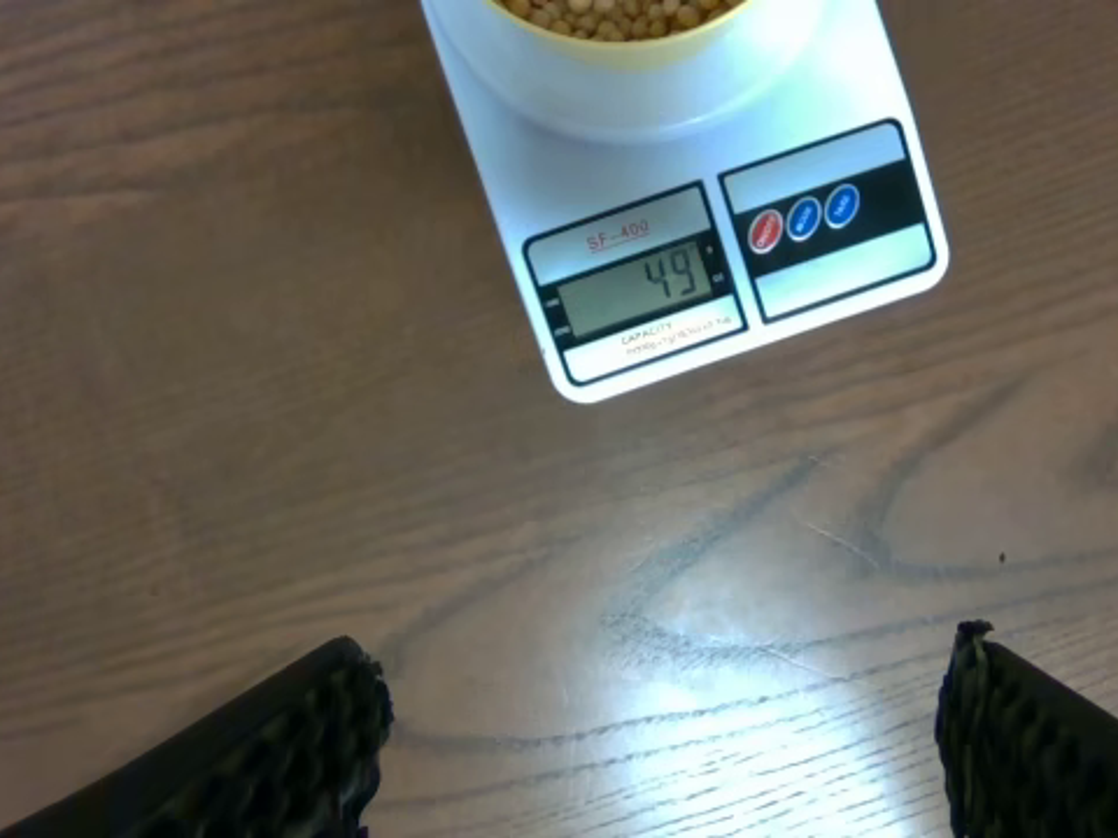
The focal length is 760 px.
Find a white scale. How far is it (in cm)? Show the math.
Location: (713, 206)
Endpoints: (492, 207), (896, 72)
Span in pixels = sqrt((896 - 492)**2 + (207 - 72)**2) = 426 px
Actual span ~ 15.0 cm
Distance from the camera = focal length * actual span / span in pixels = 760 * 15.0 / 426 = 26.8 cm
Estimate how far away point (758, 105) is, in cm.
26.4
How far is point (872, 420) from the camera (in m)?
0.291
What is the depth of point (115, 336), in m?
0.287
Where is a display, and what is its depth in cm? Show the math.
Location: (655, 282)
Endpoints: (566, 310), (704, 268)
Span in pixels = sqrt((704 - 566)**2 + (310 - 268)**2) = 144 px
Actual span ~ 5.1 cm
Distance from the camera = focal length * actual span / span in pixels = 760 * 5.1 / 144 = 26.9 cm
